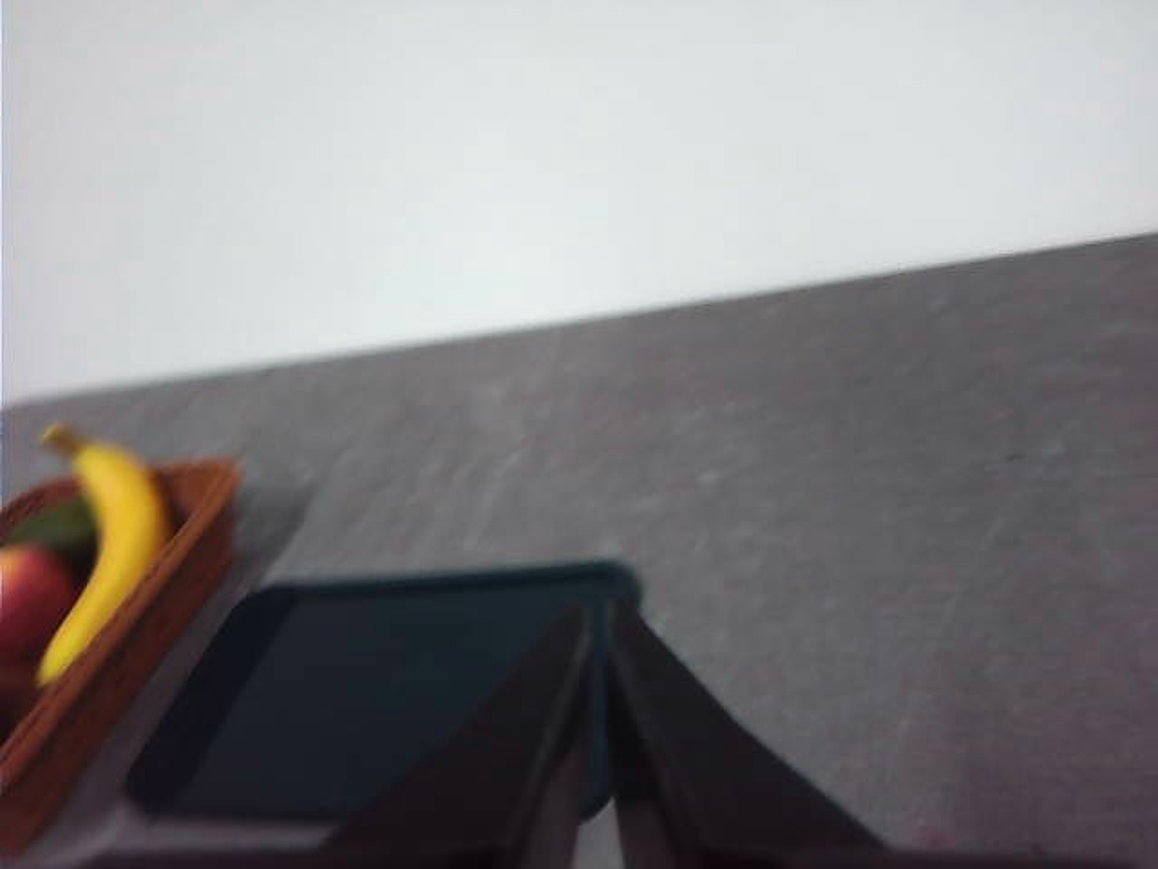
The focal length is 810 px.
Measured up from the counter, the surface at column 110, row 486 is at eight centimetres.
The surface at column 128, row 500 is seven centimetres above the counter.
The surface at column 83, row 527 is six centimetres above the counter.
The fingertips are twenty-five centimetres off the counter.
